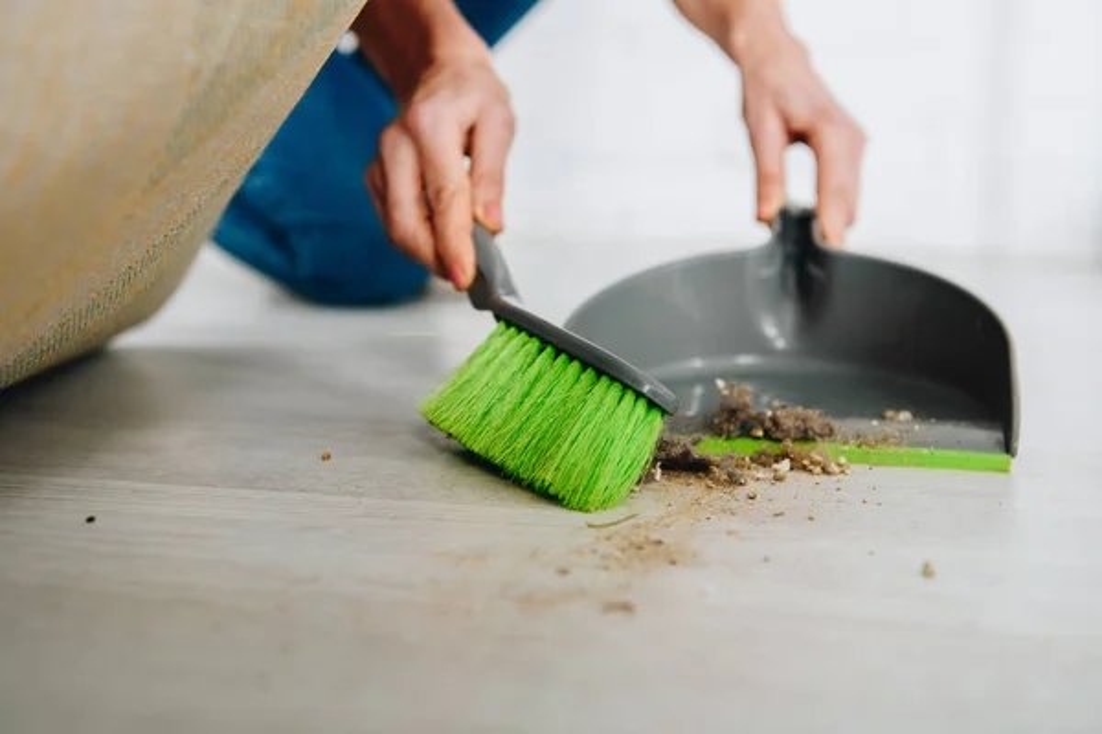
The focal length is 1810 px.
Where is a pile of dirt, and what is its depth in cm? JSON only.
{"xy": [753, 428], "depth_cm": 85.0}
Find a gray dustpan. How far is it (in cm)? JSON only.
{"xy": [820, 340], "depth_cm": 98.7}
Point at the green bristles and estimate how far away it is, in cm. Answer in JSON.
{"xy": [548, 421], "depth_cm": 78.8}
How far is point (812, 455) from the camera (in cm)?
82.8
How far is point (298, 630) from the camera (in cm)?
67.7
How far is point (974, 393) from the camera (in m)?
0.897
